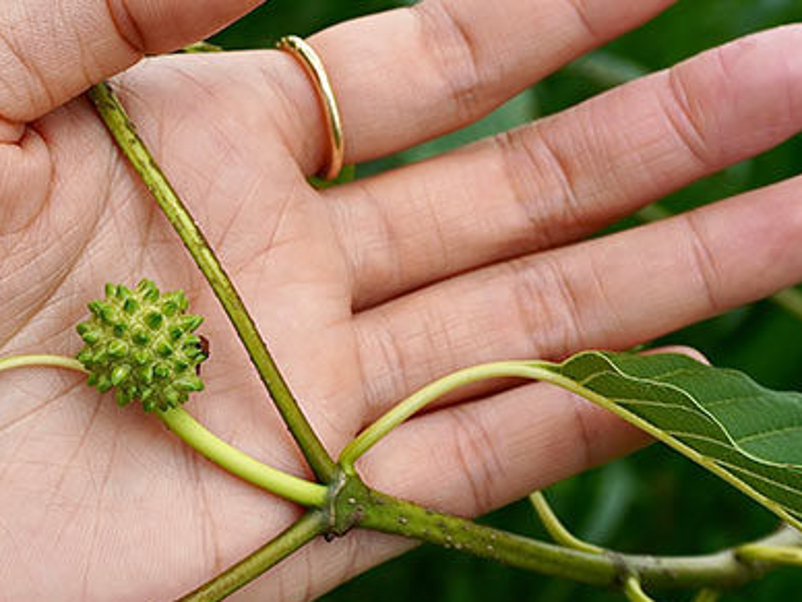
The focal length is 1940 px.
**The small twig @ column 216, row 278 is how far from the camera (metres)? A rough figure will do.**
Approx. 0.26 m.

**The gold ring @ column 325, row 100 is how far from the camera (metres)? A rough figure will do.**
Approx. 0.30 m.

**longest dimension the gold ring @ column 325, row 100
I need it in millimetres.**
Approx. 22 mm.

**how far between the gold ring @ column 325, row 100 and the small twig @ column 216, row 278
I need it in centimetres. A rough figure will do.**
Approx. 5 cm.

